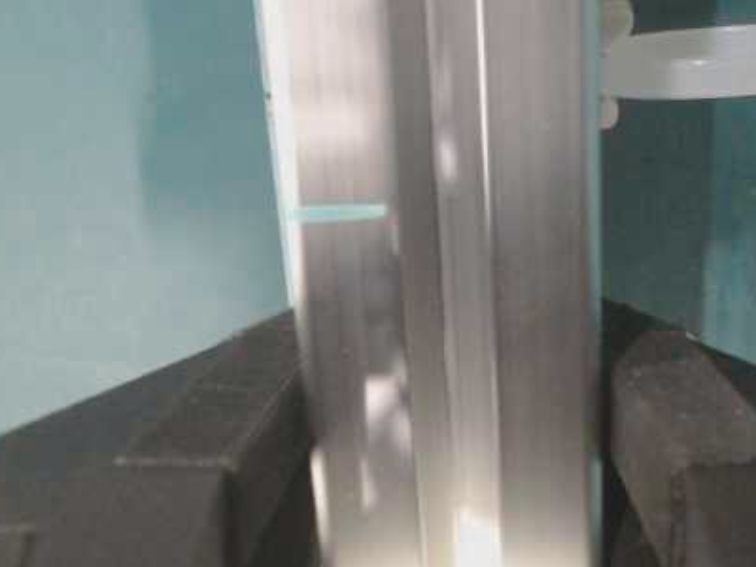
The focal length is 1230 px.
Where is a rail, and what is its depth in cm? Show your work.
Location: (441, 16)
Edge pixels: (282, 230), (594, 224)
Apparent size = sqrt((594 - 282)**2 + (230 - 224)**2) = 312 px
Physical size ~ 3.0 cm
Distance = focal length * physical size / apparent size = 1230 * 3.0 / 312 = 11.8 cm
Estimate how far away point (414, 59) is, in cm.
11.3
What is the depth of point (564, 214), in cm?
11.6
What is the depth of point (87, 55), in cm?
17.4
